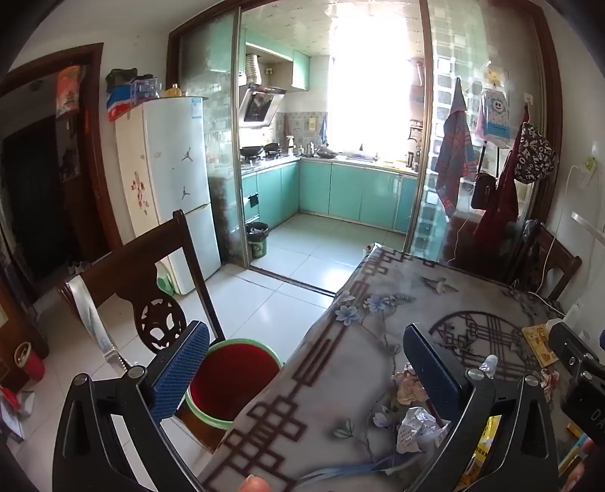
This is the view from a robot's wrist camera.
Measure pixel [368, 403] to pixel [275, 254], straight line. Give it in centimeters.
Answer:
194.1 cm
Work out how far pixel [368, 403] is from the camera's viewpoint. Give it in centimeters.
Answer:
34.7 cm
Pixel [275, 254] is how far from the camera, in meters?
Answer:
2.230 m
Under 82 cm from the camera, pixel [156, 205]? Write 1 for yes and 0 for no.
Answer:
0
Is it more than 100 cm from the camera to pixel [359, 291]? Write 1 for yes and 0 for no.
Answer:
0
